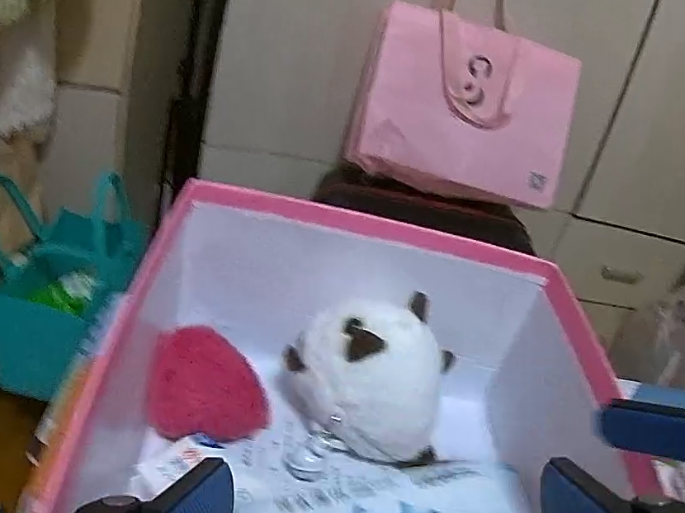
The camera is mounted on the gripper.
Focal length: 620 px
Looking at the white panda plush seen at column 366, row 368, how wide is it?
a: 75 mm
b: 51 mm
c: 23 mm
d: 34 mm
Answer: a: 75 mm
Can you tell me whether the fuzzy red pom-pom seen at column 206, row 390 or the pink tote bag seen at column 463, row 107 is closer to the camera?
a: the fuzzy red pom-pom
b: the pink tote bag
Answer: a: the fuzzy red pom-pom
